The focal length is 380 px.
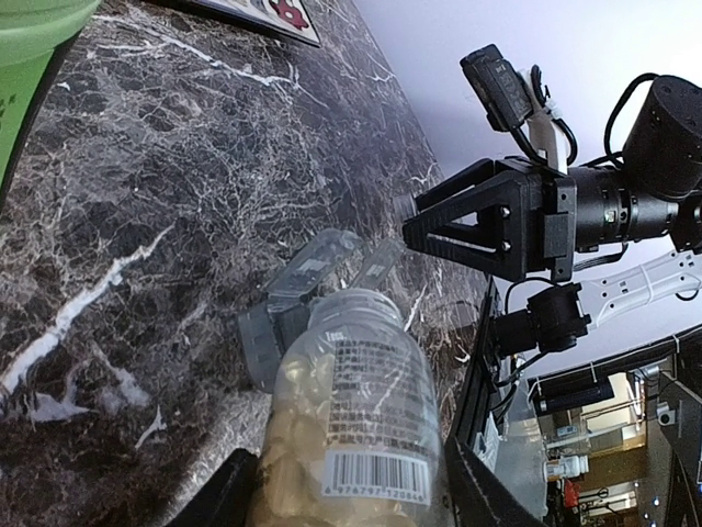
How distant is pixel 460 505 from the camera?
0.075 meters

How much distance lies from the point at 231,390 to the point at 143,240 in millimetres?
70

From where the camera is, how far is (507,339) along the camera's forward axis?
1.637 ft

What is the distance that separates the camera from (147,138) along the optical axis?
0.145m

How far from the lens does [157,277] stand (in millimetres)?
132

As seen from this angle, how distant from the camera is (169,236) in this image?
143 millimetres

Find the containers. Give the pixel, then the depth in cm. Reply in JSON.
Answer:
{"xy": [286, 313], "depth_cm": 16.1}

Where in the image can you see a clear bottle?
(351,384)

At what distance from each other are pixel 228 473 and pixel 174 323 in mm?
74

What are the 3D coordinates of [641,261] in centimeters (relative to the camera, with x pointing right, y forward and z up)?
(57.2, 56.1, 0.7)

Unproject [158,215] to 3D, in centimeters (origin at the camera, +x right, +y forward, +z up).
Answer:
(-7.5, 14.1, 2.0)

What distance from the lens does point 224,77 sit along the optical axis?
204 millimetres

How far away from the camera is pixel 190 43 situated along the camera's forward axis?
186 mm

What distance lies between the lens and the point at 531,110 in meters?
0.197

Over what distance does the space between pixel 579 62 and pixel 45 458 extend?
80.7cm

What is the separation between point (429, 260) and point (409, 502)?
35.4cm

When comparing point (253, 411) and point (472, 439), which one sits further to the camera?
point (472, 439)

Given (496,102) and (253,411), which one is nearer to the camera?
(253,411)
